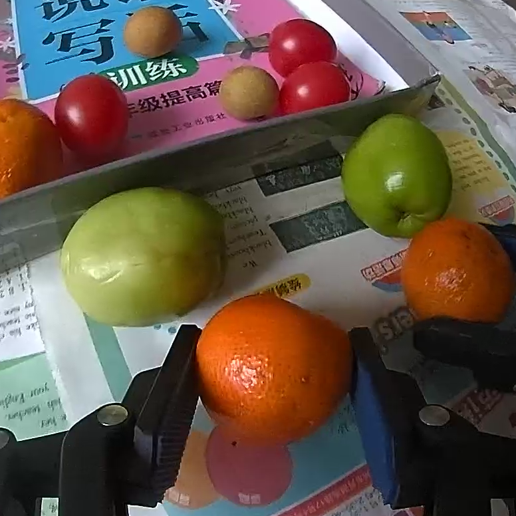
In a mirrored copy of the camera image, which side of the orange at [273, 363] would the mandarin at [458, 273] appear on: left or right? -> left
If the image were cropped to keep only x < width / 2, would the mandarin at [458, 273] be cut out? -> yes
